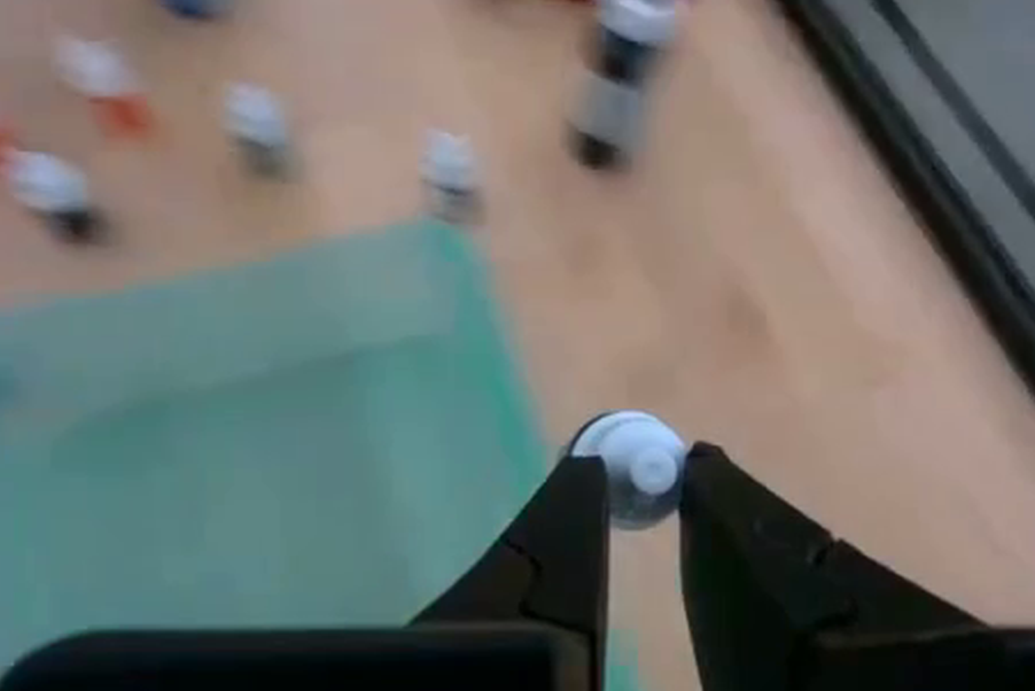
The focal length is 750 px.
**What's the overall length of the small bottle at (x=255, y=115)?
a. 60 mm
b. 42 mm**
b. 42 mm

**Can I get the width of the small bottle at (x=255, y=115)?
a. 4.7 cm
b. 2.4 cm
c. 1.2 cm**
b. 2.4 cm

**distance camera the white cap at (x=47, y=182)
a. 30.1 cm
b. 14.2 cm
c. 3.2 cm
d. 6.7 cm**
a. 30.1 cm

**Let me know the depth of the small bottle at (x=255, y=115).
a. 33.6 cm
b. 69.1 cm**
a. 33.6 cm

